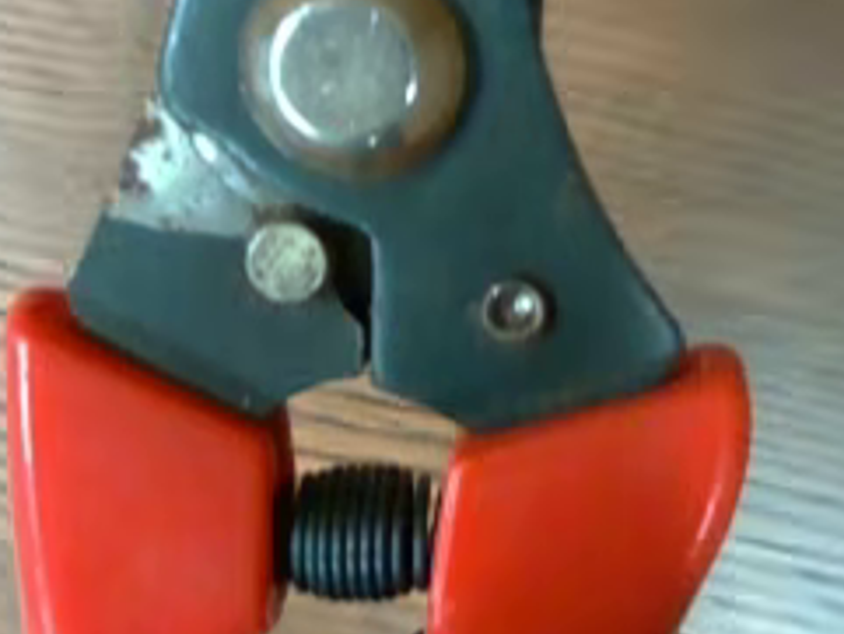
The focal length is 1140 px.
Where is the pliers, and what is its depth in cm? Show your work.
Position in the image: (351, 225)
Endpoints: (9, 394), (624, 256)
Size in pixels = √((624 − 9)² + (394 − 256)²) = 630 px
Actual size ≈ 4.3 cm
Distance = focal length × actual size / size in pixels = 1140 × 4.3 / 630 = 7.8 cm
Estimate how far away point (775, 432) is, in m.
0.140
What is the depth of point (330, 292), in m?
0.077
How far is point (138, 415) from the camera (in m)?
0.077
